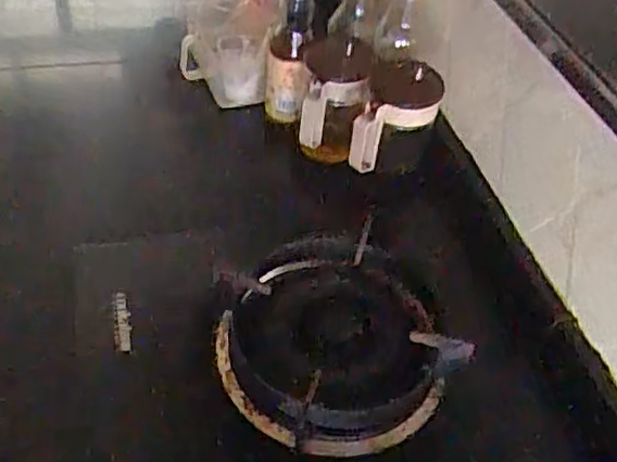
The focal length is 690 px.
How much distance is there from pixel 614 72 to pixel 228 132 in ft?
1.700

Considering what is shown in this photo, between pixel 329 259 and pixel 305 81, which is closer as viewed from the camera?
pixel 329 259

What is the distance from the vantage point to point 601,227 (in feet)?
2.088

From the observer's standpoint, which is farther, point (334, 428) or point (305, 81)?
point (305, 81)

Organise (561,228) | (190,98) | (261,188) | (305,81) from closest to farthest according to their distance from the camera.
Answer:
1. (561,228)
2. (305,81)
3. (261,188)
4. (190,98)

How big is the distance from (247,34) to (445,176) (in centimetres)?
35.8

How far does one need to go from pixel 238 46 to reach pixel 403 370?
572 mm

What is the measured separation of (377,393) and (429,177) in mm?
338

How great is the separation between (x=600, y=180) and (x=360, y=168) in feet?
0.954

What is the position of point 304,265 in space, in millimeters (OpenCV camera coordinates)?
(-4, 37, 741)

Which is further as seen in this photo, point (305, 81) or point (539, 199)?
point (305, 81)

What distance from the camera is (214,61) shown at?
0.988 meters

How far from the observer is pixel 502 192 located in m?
0.800

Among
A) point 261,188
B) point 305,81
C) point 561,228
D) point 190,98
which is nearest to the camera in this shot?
point 561,228

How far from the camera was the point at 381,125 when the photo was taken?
2.611ft

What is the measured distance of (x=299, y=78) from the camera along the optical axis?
2.930 ft

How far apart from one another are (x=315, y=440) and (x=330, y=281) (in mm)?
174

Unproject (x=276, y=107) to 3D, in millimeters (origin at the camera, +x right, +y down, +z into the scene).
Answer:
(-43, -167, 938)

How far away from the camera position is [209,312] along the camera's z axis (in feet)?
2.364

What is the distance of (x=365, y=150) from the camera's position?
31.88 inches

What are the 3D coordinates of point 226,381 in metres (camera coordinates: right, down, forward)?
(-0.078, 0.143, 0.657)

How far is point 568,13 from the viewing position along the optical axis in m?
0.809

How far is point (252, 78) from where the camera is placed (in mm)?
975
